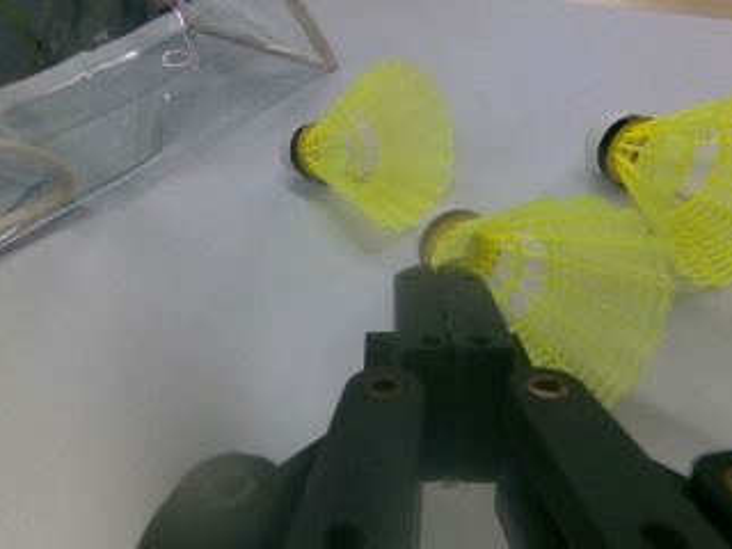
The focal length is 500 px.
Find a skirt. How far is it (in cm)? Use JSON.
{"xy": [573, 305], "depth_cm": 15.3}
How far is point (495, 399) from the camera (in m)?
0.080
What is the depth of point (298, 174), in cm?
24.2
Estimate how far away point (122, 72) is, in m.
0.400
